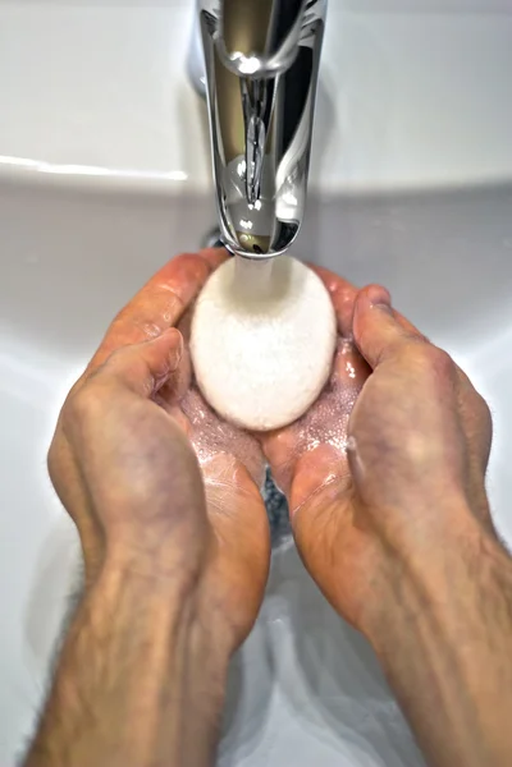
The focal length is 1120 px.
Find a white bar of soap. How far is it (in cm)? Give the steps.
Position in the image: (263, 340)
Edge pixels: (255, 430), (270, 260)
Size in pixels = √((270 − 255)² + (430 − 260)²) = 171 px
True size ≈ 8.0 cm
Distance from the camera = focal length × true size / size in pixels = 1120 × 8.0 / 171 = 52.4 cm
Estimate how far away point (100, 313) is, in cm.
56.9
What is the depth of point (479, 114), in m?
0.503
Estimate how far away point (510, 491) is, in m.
0.565
